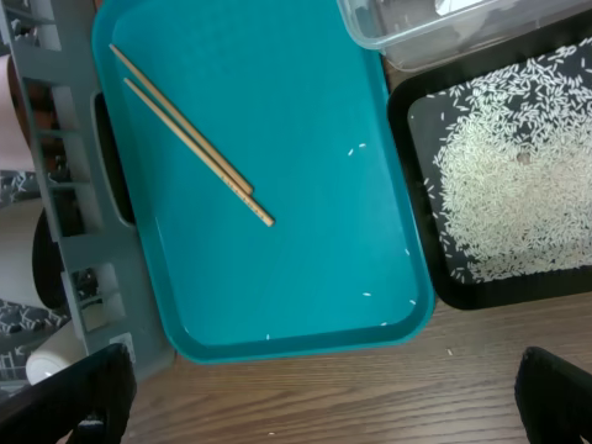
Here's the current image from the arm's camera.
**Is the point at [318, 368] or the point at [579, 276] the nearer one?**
point at [579, 276]

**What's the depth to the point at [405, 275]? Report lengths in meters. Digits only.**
0.354

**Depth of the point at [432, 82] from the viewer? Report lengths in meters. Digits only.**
0.318

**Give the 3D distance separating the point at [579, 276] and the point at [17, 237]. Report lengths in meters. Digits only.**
0.477

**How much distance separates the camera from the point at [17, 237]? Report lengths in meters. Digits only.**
0.376

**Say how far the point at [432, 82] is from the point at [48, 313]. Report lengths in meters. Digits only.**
0.529

